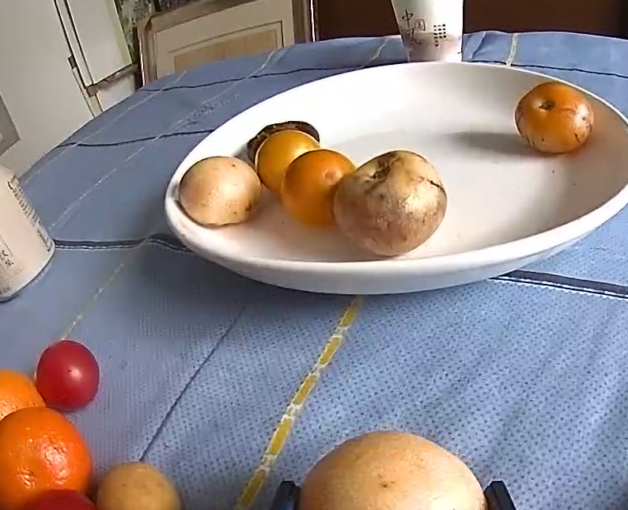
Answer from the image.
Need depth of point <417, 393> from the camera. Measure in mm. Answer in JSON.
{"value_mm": 161}
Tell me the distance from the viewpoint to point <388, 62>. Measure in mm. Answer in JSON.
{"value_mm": 505}
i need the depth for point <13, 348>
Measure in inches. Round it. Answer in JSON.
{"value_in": 10}
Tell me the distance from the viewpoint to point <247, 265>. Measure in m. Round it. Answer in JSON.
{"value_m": 0.18}
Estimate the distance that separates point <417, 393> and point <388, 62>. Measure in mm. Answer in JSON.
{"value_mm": 434}
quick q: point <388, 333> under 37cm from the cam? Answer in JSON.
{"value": true}
